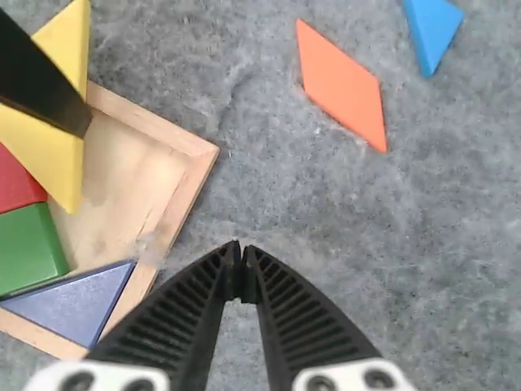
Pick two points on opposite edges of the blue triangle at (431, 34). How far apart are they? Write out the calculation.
True span ≈ 2.4 cm
Edge pixels: (412, 39), (459, 27)
Apparent span = √((459 - 412)² + (39 - 27)²) = 49 px
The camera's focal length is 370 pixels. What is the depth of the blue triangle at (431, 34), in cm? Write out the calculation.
Depth = focal length · true span / apparent span = 370 · 2.4 / 49 = 18.1 cm
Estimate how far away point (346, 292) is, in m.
0.185
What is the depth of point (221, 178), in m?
0.184
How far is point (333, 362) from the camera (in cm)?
8.0
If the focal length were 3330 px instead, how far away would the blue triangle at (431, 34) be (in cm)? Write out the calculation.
Depth = focal length · true span / apparent span = 3330 · 2.4 / 49 = 163.1 cm
